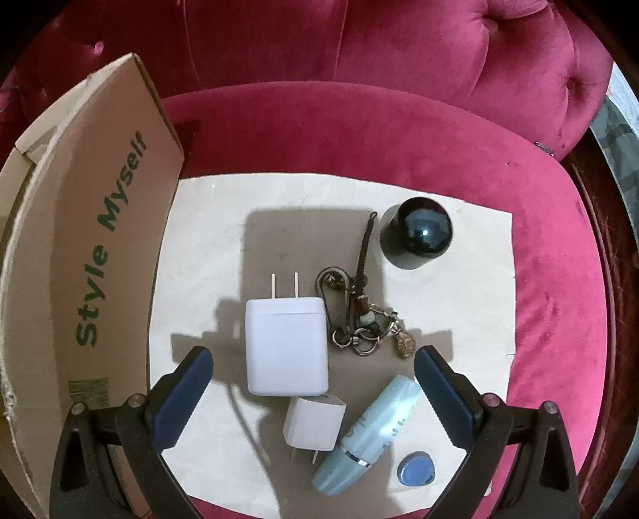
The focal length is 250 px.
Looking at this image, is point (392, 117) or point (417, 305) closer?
point (417, 305)

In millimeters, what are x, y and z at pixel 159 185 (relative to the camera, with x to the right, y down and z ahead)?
(-112, -65, 143)

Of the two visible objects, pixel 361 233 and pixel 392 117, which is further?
pixel 392 117

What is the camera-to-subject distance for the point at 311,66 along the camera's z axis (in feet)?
0.701

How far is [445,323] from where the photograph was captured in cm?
14.6

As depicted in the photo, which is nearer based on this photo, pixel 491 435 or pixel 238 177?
pixel 491 435

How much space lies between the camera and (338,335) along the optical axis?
14.1 cm

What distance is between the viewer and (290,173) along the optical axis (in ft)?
0.548

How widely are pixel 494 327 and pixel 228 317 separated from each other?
7.41 inches

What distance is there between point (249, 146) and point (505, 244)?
229 millimetres

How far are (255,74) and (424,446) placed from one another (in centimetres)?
40.5

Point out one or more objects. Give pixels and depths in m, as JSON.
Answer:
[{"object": "red sofa", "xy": [360, 128], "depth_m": 0.190}, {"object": "white sheet", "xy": [200, 248], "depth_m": 0.156}]

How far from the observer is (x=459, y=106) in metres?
0.229

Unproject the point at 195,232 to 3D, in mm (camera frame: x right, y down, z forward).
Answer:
(-85, -31, 158)

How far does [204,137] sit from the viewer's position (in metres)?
0.185

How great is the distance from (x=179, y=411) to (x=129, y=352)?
0.259 feet

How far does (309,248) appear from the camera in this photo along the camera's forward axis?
0.156 m

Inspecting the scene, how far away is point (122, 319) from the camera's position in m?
0.111
